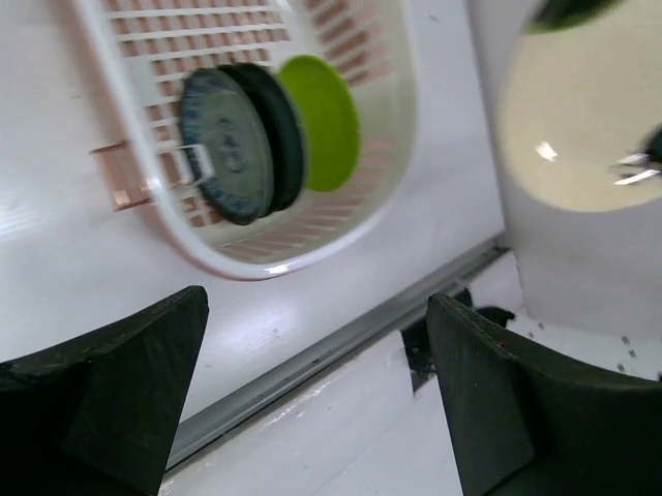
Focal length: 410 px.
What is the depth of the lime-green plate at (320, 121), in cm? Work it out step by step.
True span ≈ 13.9 cm
Edge pixels: (307, 55), (341, 185)
Span in pixels = √((341 - 307)² + (185 - 55)²) = 134 px
Depth = focal length · true span / span in pixels = 410 · 13.9 / 134 = 42.5 cm
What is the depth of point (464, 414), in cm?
10.7
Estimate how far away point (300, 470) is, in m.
0.55
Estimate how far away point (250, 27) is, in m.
0.49
